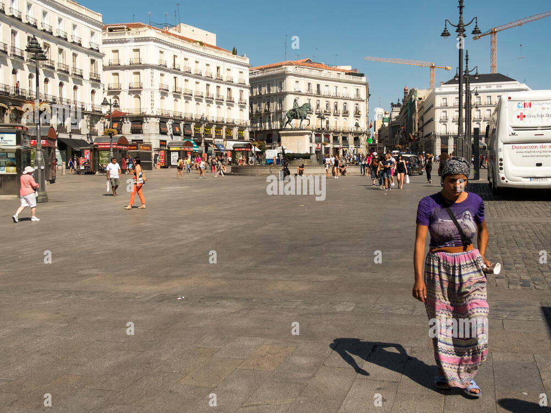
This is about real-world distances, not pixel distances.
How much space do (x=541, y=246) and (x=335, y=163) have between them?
117ft

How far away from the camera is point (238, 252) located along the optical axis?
10147mm

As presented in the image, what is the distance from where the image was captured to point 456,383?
12.7 ft

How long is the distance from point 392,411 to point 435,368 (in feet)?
2.87

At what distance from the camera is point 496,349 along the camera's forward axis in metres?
4.74

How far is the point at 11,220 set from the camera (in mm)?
15847

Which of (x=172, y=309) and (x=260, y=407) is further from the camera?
(x=172, y=309)

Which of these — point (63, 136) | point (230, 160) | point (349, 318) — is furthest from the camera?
point (230, 160)

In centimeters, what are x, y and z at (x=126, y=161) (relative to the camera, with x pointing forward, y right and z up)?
(5103, -1259, 376)

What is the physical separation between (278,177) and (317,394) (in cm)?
3552

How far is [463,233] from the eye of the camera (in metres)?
3.87

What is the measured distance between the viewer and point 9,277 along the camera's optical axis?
8445 mm

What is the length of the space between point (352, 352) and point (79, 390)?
2.07 m

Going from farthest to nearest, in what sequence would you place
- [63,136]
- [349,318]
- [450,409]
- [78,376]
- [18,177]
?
1. [63,136]
2. [18,177]
3. [349,318]
4. [78,376]
5. [450,409]

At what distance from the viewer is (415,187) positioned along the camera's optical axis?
28.4 meters

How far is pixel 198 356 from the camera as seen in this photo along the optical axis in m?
4.80

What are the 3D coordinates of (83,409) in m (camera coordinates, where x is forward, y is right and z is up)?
(3.83, -1.21, -1.29)

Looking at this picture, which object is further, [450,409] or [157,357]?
[157,357]

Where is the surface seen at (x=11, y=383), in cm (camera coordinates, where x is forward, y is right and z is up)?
(434, -189, -127)

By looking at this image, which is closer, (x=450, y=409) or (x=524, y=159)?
(x=450, y=409)

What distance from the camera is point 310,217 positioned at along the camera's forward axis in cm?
1528

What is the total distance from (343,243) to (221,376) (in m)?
6.69

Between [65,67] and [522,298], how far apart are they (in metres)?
54.6
